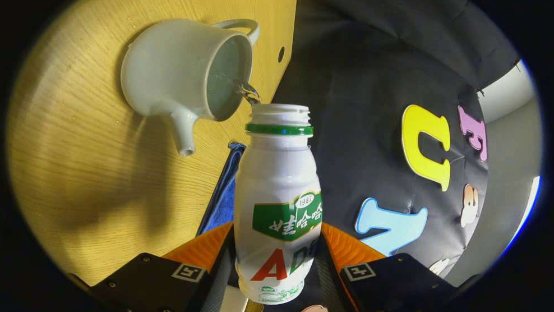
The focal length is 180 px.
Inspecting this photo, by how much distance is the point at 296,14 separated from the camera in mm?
436

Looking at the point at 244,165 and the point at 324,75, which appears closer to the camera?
the point at 244,165

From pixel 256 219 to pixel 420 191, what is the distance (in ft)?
1.871

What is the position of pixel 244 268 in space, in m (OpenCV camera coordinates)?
(-0.022, 0.091, 0.102)

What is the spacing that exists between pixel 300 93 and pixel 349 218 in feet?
1.406

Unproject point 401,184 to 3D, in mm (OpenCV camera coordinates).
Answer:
(360, 98, 423)

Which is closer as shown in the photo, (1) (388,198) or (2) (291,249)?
(2) (291,249)

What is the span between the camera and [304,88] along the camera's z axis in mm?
516

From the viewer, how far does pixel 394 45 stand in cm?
43.1

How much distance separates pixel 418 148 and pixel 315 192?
557 mm

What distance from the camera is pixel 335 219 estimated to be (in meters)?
0.413

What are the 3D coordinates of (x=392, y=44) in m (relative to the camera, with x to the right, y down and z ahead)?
(0.437, -0.462, 0.429)

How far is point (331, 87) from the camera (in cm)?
50.7

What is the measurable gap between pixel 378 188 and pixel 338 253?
417 mm

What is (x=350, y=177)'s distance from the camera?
0.439m

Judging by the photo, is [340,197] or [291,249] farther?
[340,197]

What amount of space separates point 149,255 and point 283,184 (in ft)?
0.288

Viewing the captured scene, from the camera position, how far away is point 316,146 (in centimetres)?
46.7

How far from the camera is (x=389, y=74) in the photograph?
0.474m

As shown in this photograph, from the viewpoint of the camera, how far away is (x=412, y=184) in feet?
1.379
